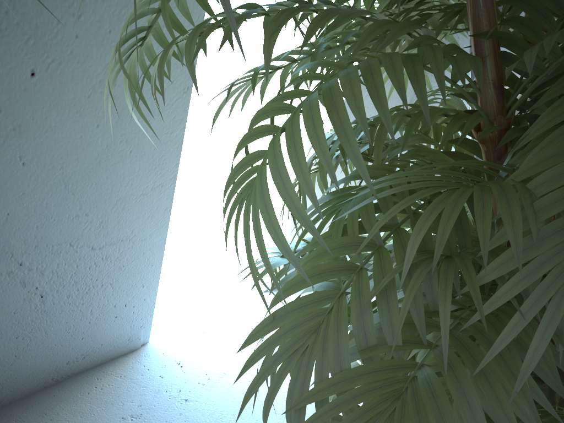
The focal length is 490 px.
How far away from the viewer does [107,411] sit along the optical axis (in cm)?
188

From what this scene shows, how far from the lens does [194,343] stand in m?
2.29

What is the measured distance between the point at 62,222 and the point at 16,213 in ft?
0.47

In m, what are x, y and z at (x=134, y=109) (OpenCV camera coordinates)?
(-0.39, -0.27, 1.29)

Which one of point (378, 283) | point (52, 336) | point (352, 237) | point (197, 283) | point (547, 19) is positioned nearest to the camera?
point (378, 283)

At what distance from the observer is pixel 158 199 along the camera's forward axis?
1.61 metres

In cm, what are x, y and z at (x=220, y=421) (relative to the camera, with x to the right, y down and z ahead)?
(-22, 75, 175)

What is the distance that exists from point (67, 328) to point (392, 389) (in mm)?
1788

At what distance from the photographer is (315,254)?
41 centimetres

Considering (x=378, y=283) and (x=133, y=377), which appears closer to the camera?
(x=378, y=283)

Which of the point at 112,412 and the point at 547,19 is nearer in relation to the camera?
the point at 547,19

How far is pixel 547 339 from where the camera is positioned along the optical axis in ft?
1.01

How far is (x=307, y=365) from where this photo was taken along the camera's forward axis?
1.21 feet

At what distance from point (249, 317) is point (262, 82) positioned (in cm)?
192

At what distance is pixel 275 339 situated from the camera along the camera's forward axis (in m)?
0.39

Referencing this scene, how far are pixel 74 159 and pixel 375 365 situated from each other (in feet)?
3.79

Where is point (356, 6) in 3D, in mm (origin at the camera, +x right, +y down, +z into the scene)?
(110, -300, 717)

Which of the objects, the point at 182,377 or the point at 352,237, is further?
the point at 182,377

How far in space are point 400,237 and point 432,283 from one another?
0.15 ft

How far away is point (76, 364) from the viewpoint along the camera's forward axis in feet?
6.87

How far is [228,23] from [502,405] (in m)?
0.40

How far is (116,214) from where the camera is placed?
1.55 m

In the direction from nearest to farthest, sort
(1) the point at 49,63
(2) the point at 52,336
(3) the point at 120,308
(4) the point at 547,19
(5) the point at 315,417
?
(5) the point at 315,417, (4) the point at 547,19, (1) the point at 49,63, (2) the point at 52,336, (3) the point at 120,308
